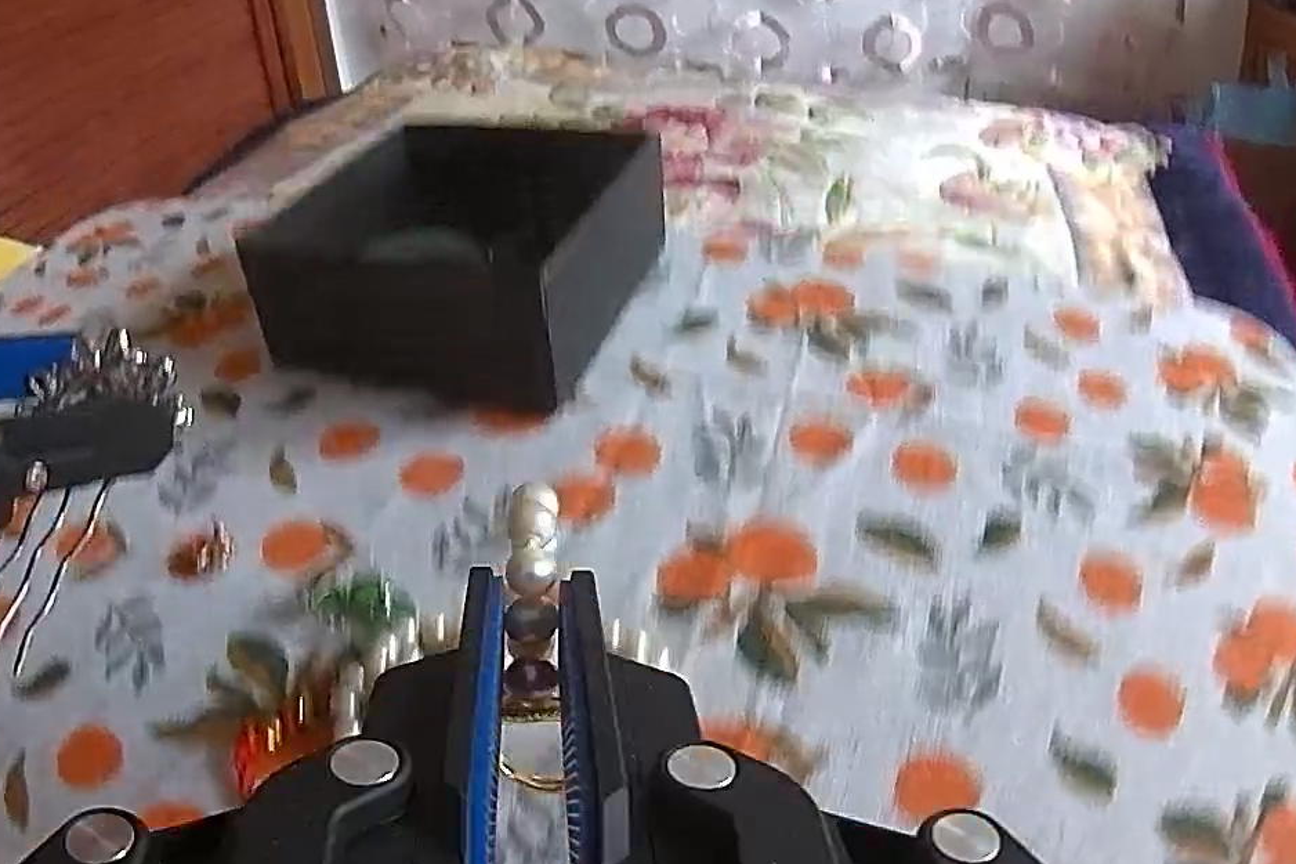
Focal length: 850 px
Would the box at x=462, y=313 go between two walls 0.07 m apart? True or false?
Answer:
false
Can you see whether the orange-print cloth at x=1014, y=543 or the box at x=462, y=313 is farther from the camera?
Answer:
The box, it's more distant.
